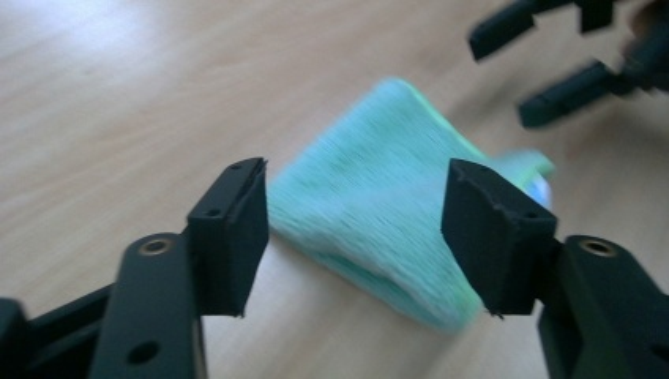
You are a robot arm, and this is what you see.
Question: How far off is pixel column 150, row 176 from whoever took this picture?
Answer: The z-distance from the camera to pixel column 150, row 176 is 20.4 centimeters.

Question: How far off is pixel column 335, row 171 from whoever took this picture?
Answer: The z-distance from the camera to pixel column 335, row 171 is 20.4 centimeters.

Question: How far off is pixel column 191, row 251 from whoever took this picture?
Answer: The z-distance from the camera to pixel column 191, row 251 is 7.6 centimeters.

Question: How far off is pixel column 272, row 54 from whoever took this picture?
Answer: The z-distance from the camera to pixel column 272, row 54 is 26.0 centimeters.

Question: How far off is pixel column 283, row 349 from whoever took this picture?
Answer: The z-distance from the camera to pixel column 283, row 349 is 16.9 centimeters.

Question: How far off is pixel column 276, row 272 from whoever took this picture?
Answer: The z-distance from the camera to pixel column 276, row 272 is 18.6 centimeters.

